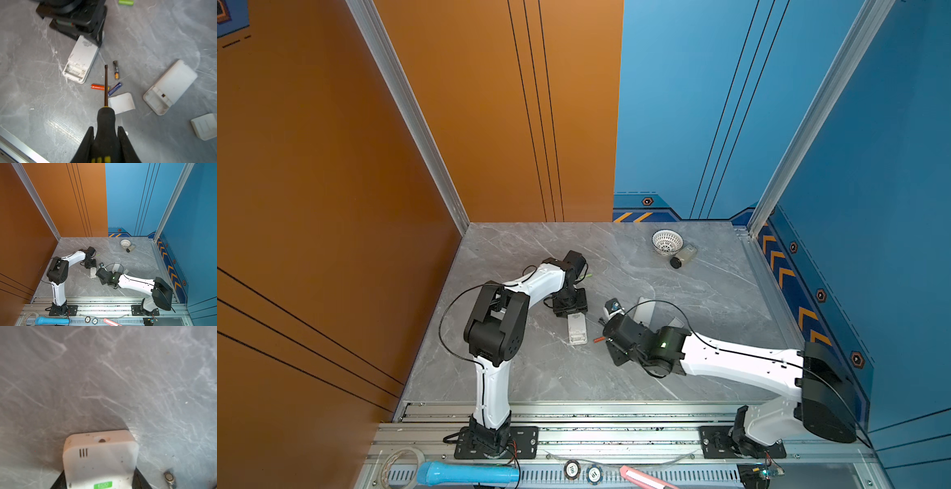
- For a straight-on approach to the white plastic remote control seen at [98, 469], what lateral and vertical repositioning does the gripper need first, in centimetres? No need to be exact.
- 0 cm left and 2 cm up
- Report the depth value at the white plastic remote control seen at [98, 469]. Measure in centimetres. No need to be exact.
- 8 cm
